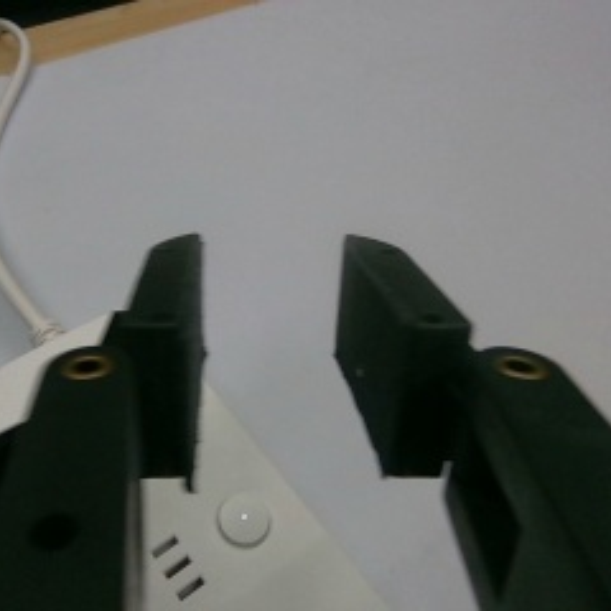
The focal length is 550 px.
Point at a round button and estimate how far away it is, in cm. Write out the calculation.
Location: (243, 510)
Endpoints: (220, 520), (271, 520)
Apparent span = 271 - 220 = 51 px
True span ~ 1.4 cm
Distance from the camera = focal length * true span / apparent span = 550 * 1.4 / 51 = 15.1 cm
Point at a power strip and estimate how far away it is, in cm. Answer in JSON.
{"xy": [243, 553], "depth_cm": 15.1}
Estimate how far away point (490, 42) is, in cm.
41.8
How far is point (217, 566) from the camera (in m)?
0.148
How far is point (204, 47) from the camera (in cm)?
40.5
